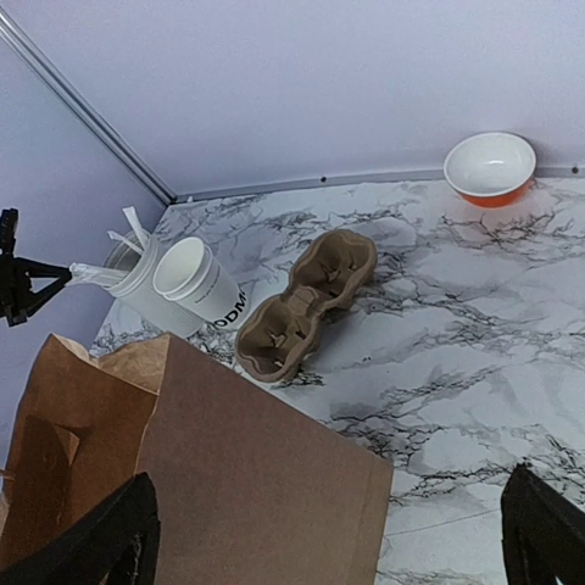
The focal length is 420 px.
The lidless white cup located at (191, 279) is at a depth of 0.50 meters.
To line up with the lidless white cup located at (191, 279), the gripper must shift left.
To bring the tool in line with the brown pulp cup tray located at (278, 335), nudge it left.
